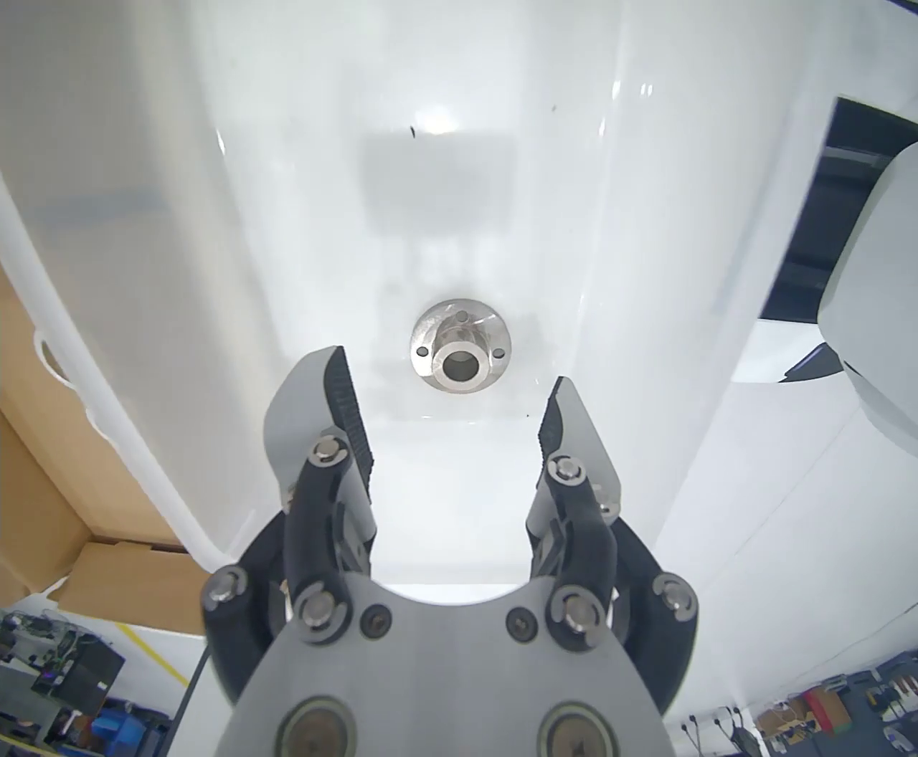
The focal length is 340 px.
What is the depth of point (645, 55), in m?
0.126
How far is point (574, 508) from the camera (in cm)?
7.8
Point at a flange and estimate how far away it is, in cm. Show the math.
Location: (460, 347)
Edge pixels: (409, 346), (510, 346)
Apparent size = 510 - 409 = 101 px
Actual size ≈ 5.5 cm
Depth = focal length · actual size / apparent size = 340 · 5.5 / 101 = 18.5 cm
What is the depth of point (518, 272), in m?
0.174
